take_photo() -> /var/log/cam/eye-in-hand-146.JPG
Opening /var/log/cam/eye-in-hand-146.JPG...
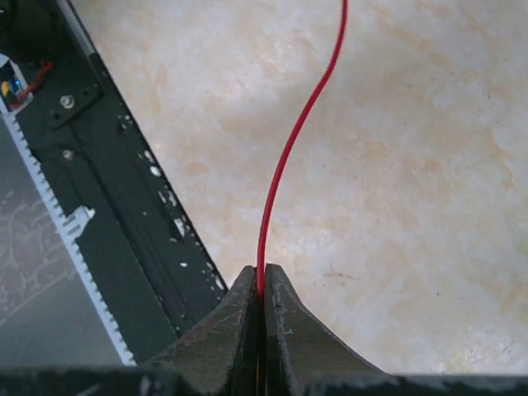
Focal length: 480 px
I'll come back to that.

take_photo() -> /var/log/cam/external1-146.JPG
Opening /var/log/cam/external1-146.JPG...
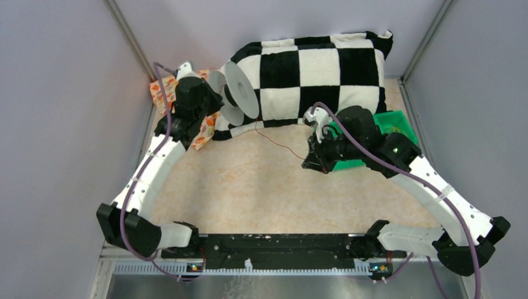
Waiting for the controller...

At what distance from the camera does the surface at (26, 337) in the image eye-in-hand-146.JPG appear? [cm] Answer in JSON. {"estimate_cm": 49.7}
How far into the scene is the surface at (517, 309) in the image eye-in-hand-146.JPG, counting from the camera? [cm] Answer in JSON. {"estimate_cm": 36.7}
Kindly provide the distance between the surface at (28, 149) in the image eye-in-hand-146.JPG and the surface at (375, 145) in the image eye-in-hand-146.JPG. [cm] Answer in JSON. {"estimate_cm": 35.6}
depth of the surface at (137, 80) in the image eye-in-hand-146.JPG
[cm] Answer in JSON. {"estimate_cm": 48.5}
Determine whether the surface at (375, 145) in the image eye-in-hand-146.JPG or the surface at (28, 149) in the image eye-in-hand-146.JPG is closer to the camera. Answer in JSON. {"estimate": "surface at (375, 145) in the image eye-in-hand-146.JPG"}
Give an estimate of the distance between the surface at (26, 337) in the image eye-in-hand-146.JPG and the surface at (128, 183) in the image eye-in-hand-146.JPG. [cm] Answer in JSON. {"estimate_cm": 19.6}
